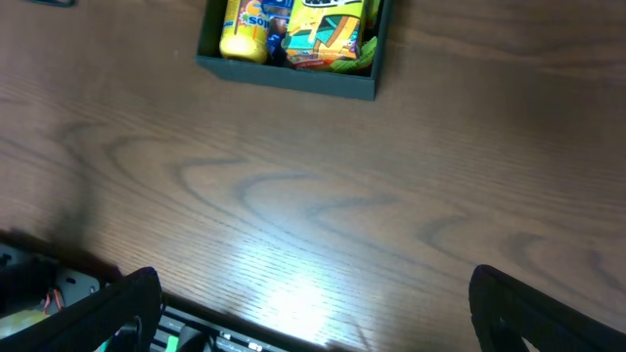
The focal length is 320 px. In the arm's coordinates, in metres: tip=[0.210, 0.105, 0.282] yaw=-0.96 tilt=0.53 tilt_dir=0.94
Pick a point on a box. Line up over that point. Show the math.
Box: at (348, 86)
Spot straight below the gripper: (356, 220)
Gap right in the image ≈ -0.005 m
Gap up in the image ≈ 0.149 m
Image right, in the arm's axes = (cos(yaw), sin(yaw)) = (cos(-0.96), sin(-0.96)) = (0.574, -0.819)
Image up, in the arm's axes = (-sin(yaw), cos(yaw)) = (0.819, 0.574)
Move = gap right × image right + gap up × image up = -0.005 × (0.574, -0.819) + 0.149 × (0.819, 0.574) = (0.119, 0.090) m
Goal = tip + move = (0.210, 0.105) + (0.119, 0.090) = (0.329, 0.195) m
Length of the move = √(0.119² + 0.090²) = 0.149 m
Lined up to begin with (within 0.02 m)? 0.149 ≥ 0.02, so no
